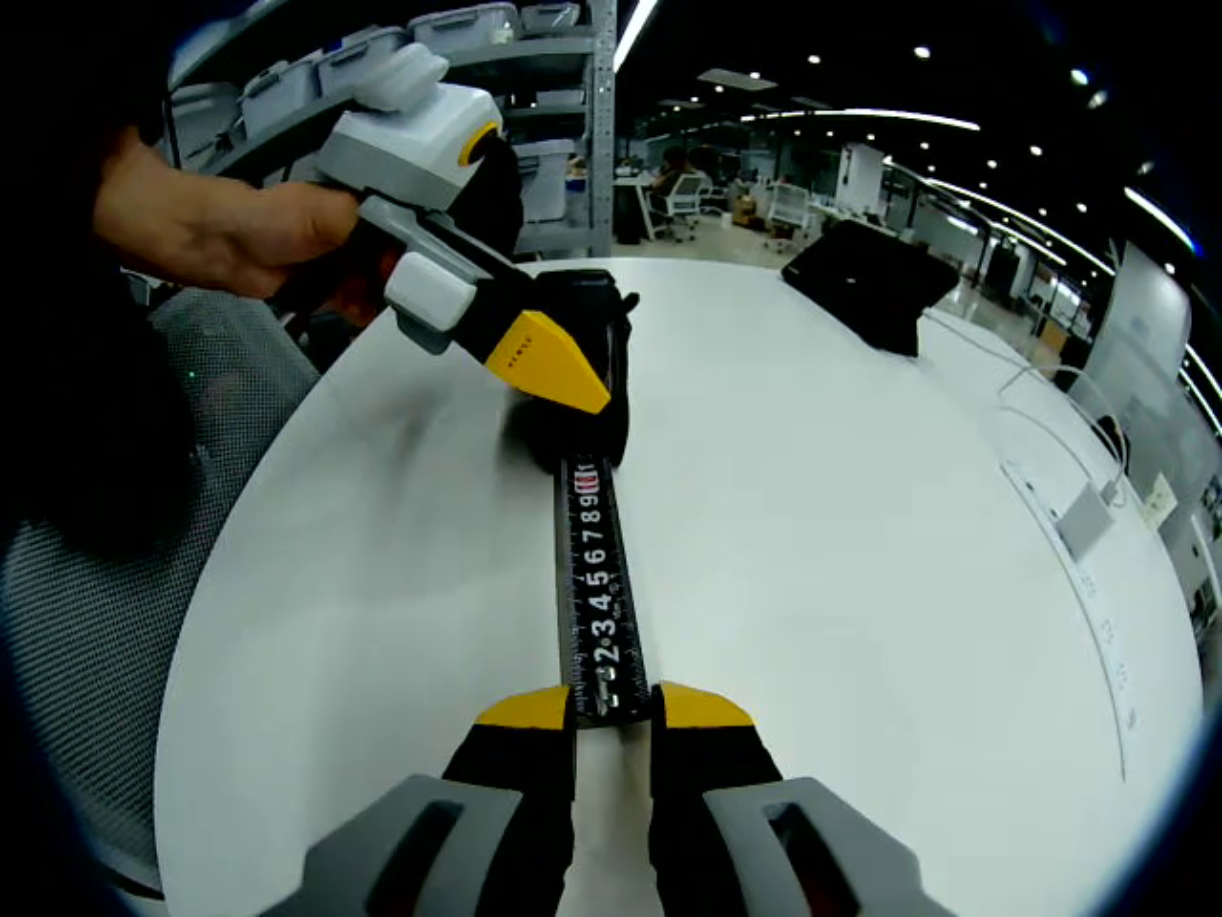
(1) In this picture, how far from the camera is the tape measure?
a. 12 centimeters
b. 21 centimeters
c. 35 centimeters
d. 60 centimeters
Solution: a
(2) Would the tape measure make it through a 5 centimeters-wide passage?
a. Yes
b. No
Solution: a
